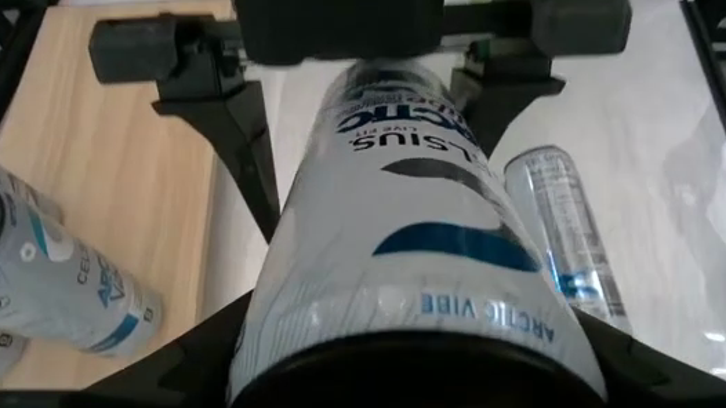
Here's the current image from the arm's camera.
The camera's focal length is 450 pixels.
(1) How much distance lies between the spot at pixel [696, 141] and the spot at pixel [406, 48], point to point?
(A) 12.5in (B) 36.0in (C) 17.8in (D) 25.3in
Solution: C
(2) The spot at pixel [646, 64] is how far from the spot at pixel [62, 172]?
(A) 11.5in (B) 5.9in (C) 22.6in
Solution: C
(3) What depth would a depth sensor at the camera report for the spot at pixel [62, 172]?
(A) 14.4in (B) 65.7in (C) 30.8in
Solution: A
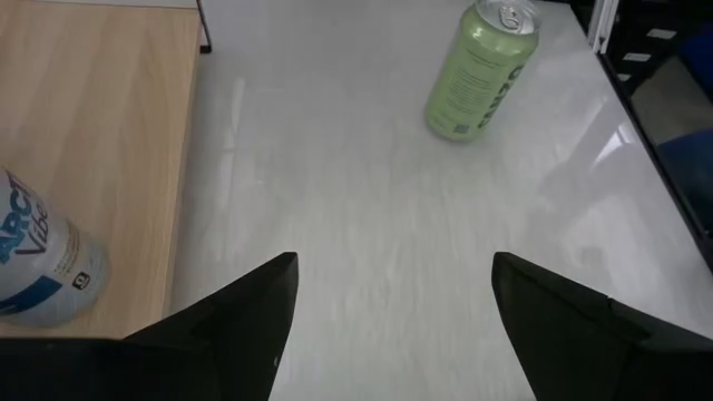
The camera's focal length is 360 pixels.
(4) How much distance lies between the spot at pixel [165, 121] and the spot at pixel [540, 42], point to point?
(A) 18.2in (B) 9.1in
Solution: A
(5) The spot at pixel [52, 78] is how far from the spot at pixel [666, 248]?
(A) 10.5in (B) 5.0in (C) 2.4in (D) 22.0in
Solution: D
(6) What depth would a depth sensor at the camera report for the spot at pixel [275, 346]?
(A) 2.3in (B) 3.4in
Solution: B
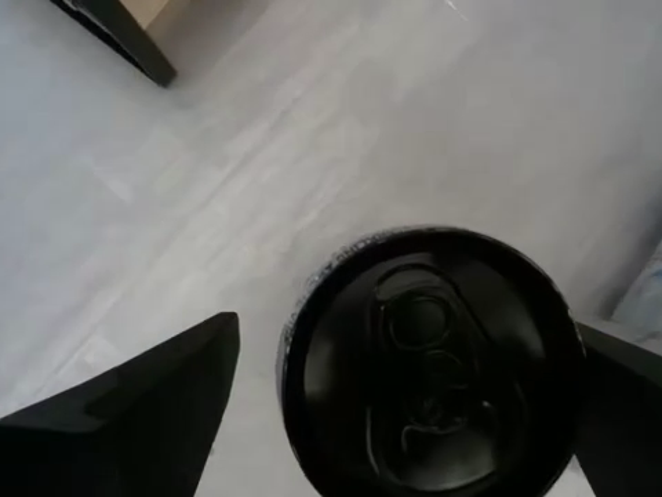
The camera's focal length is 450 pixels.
(7) How much distance lies between the spot at pixel [130, 391] and the spot at pixel [408, 453], point to point?
(A) 1.1in (B) 1.9in
Solution: B
(8) The spot at pixel [215, 373] is how far from the spot at pixel [596, 286]?
(A) 4.4in (B) 6.3in (C) 13.0in (D) 9.1in
Solution: D
(9) What depth would a depth sensor at the camera report for the spot at pixel [408, 453]?
(A) 0.9in (B) 6.1in (C) 1.6in (D) 3.2in
Solution: D
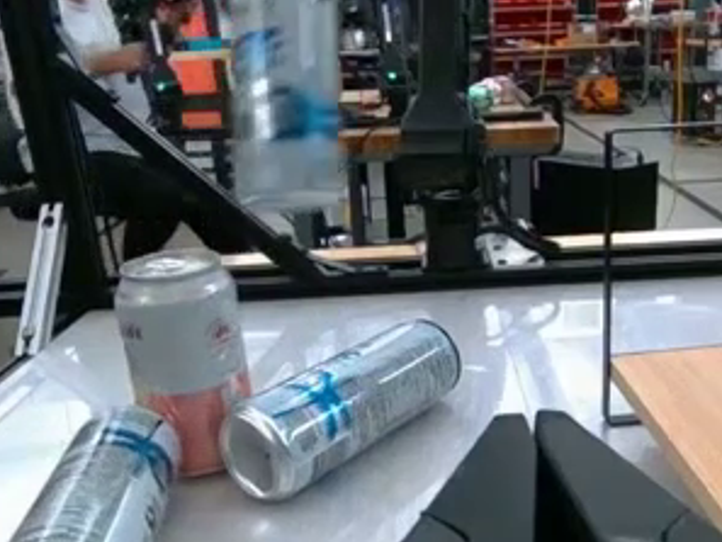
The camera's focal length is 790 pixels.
(10) How much distance lies between the spot at pixel [392, 253] and the spot at pixel [200, 385], point to point?
(A) 16.7in (B) 7.6in
Solution: A
(11) The spot at pixel [205, 504] is how far from the spot at pixel [579, 76]?
(A) 103.4in (B) 334.4in (C) 226.1in (D) 152.9in
Solution: D
(12) What depth would a depth sensor at the camera report for the spot at pixel [579, 76]?
(A) 242.9in (B) 156.4in
Solution: B
